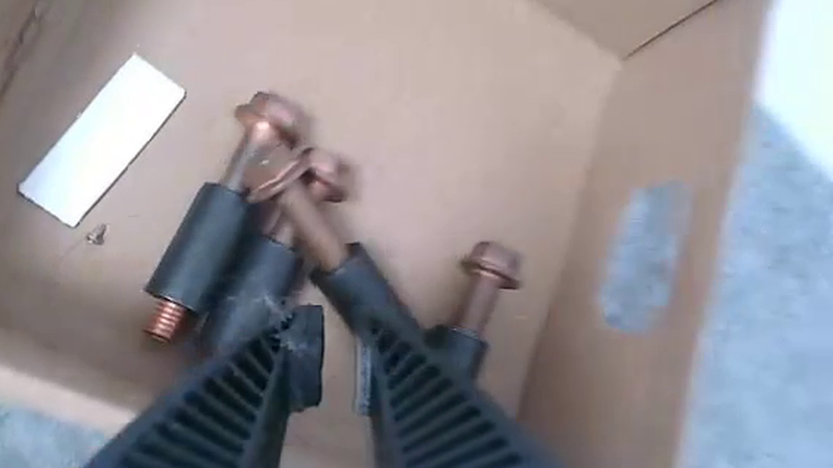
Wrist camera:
Does hugging the right side of the frame give more or less clearance from the cardboard box at pixel column 657, row 65 than hugging the left side?
less
Swinging the camera left or right: which one points it more away from the cardboard box at pixel column 657, row 65?
left
